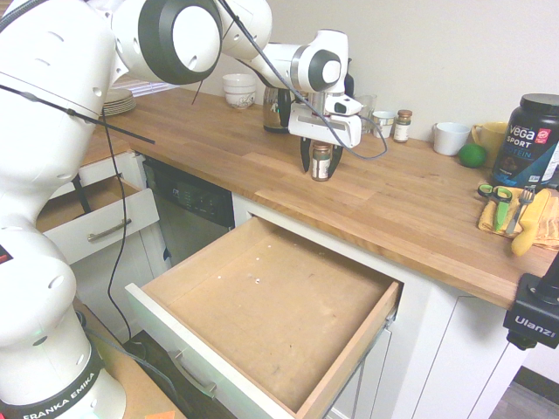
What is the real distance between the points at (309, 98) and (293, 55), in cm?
13.4
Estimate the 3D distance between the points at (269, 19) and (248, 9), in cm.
5.2
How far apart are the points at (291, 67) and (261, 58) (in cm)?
6.7
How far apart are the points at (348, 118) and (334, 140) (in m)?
0.071
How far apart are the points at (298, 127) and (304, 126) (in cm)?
2.0
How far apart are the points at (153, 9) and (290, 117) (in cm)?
57.1
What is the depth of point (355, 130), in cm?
80.4
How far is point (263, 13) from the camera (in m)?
0.518
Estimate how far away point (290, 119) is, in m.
0.908
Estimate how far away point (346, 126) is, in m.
0.815
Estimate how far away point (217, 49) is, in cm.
40.7
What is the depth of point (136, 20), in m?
0.372
